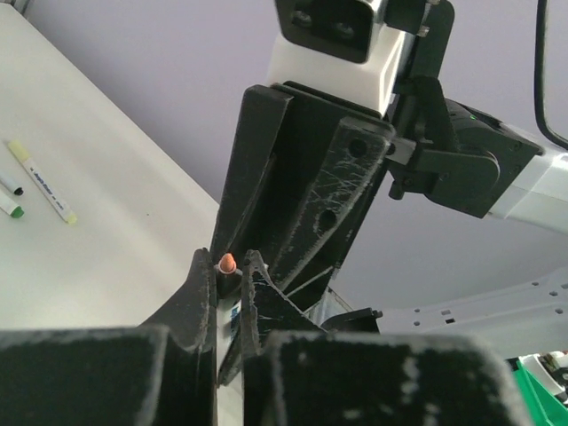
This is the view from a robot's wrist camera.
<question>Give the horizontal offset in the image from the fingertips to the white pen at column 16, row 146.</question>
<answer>25.4 cm to the left.</answer>
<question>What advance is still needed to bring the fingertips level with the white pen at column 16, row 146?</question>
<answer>Around 26.1 cm to go.</answer>
